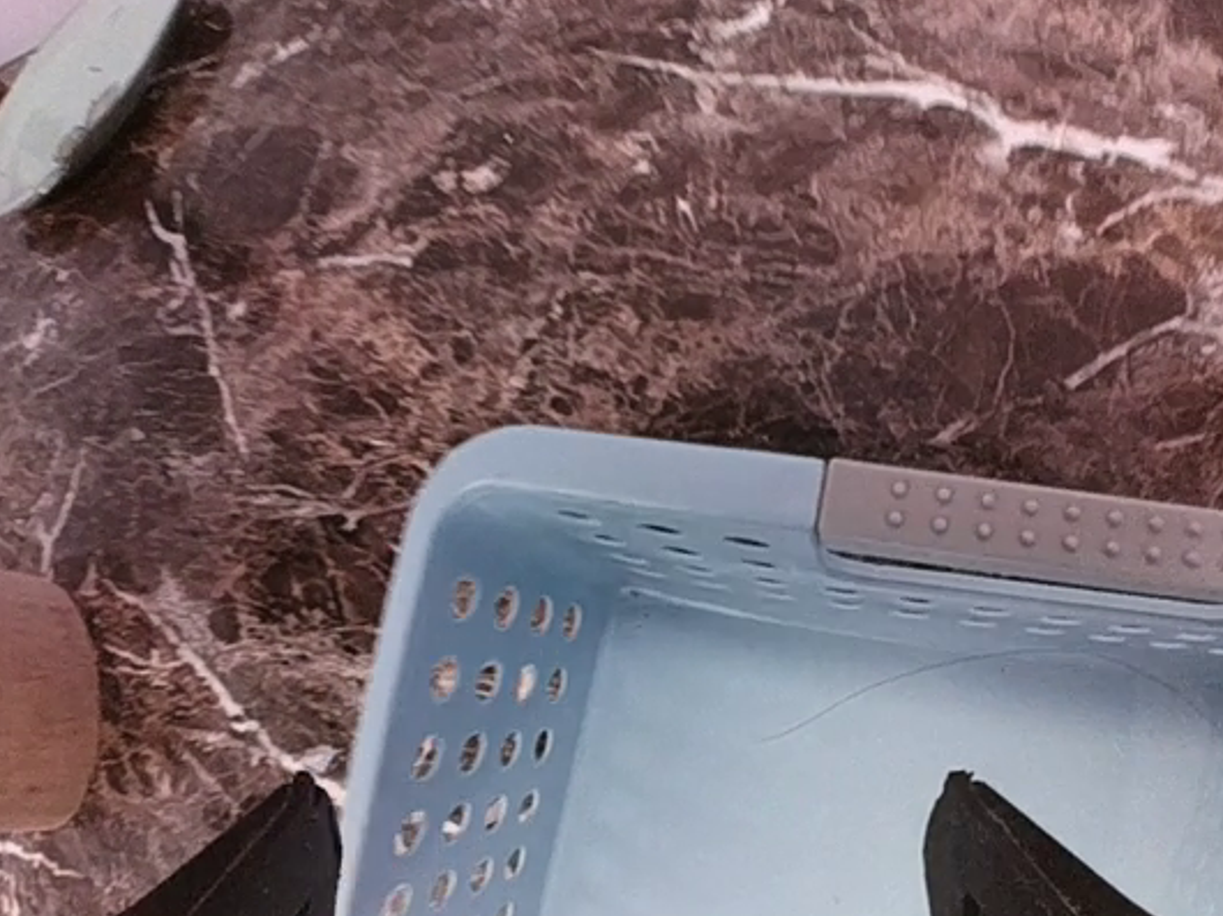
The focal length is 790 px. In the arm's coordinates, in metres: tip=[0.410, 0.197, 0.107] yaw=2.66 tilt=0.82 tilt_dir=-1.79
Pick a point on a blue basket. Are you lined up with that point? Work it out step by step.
Blue basket: pixel (684, 686)
Spot straight below the gripper: (739, 772)
Error right in the image ≈ -0.013 m
Error up in the image ≈ 0.023 m
Image right, in the arm's axes = (cos(yaw), sin(yaw)) = (cos(2.66), sin(2.66)) = (-0.886, 0.463)
Image up, in the arm's axes = (-sin(yaw), cos(yaw)) = (-0.463, -0.886)
Move = error right * image right + error up * image up = -0.013 * (-0.886, 0.463) + 0.023 * (-0.463, -0.886) = (0.001, -0.026) m
Target = tip + move = (0.410, 0.197) + (0.001, -0.026) = (0.411, 0.171) m
Length of the move = sqrt(0.001^2 + (-0.026)^2) = 0.026 m
Lined up (within 0.02 m)? 0.026 >= 0.02, so no
